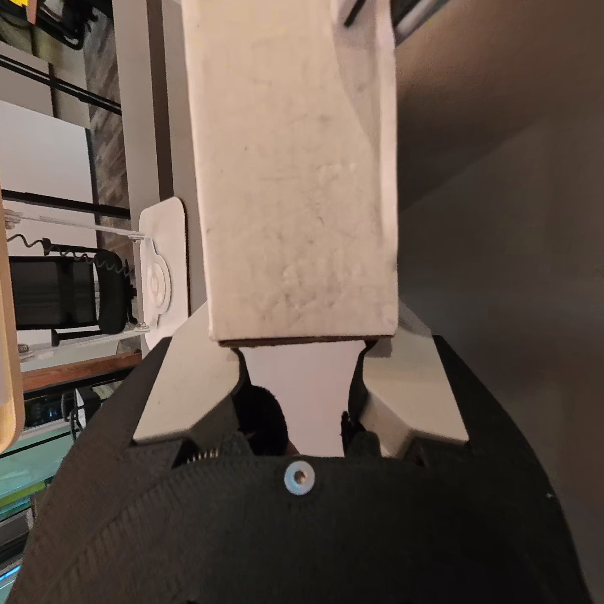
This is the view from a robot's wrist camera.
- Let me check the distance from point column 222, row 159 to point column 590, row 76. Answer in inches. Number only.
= 5.4
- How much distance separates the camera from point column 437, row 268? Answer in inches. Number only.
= 5.2
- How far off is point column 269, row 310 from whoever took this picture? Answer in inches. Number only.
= 2.7
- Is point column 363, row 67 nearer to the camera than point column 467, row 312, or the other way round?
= point column 363, row 67
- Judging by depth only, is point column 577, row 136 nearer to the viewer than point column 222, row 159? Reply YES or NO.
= NO
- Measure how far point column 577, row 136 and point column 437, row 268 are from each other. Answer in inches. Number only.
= 2.6
